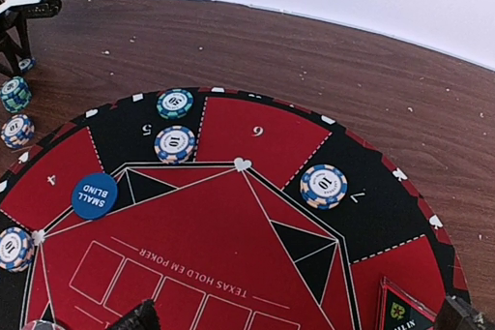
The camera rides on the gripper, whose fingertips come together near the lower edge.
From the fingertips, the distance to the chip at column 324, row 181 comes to 0.201 m.
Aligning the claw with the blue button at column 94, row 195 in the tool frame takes 0.185 m to the left and 0.055 m down.
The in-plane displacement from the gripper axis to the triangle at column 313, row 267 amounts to 0.012 m to the right and 0.098 m down.
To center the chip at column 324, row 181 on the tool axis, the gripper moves 0.023 m to the right and 0.055 m down.
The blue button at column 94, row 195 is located 0.248 m from the end effector's fingertips.
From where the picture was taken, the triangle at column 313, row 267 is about 0.248 m away.
